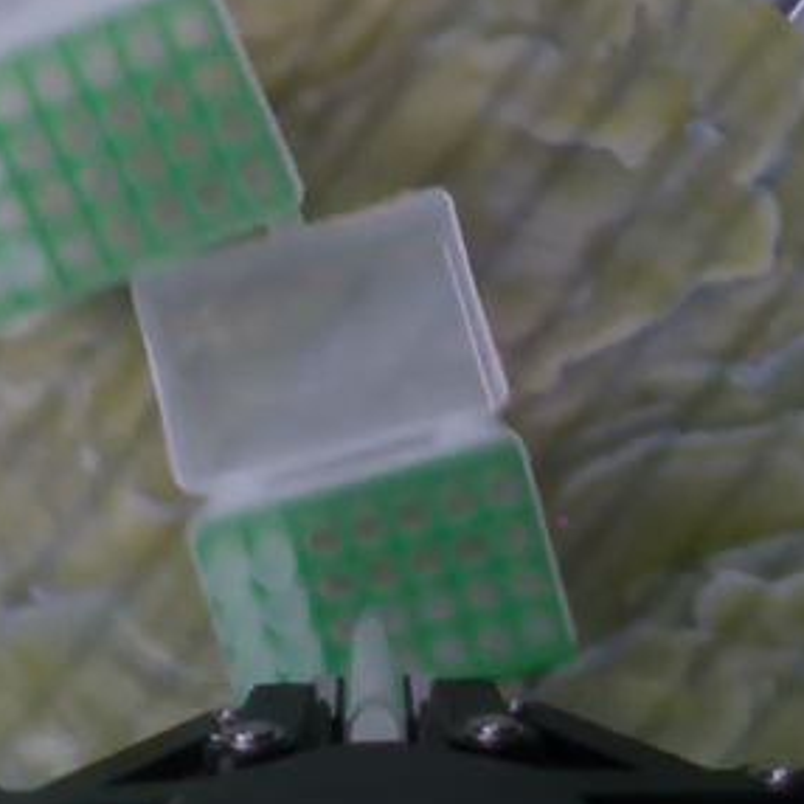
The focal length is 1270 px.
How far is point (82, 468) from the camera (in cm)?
58.1
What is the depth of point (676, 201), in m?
0.578
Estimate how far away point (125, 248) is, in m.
0.438
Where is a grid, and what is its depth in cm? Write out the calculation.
Location: (91, 158)
Edges: (43, 45), (134, 268)
Apparent span = sqrt((134 - 43)^2 + (268 - 45)^2) = 241 px
Actual span ≈ 8.0 cm
Distance from the camera = focal length * actual span / apparent span = 1270 * 8.0 / 241 = 42.2 cm
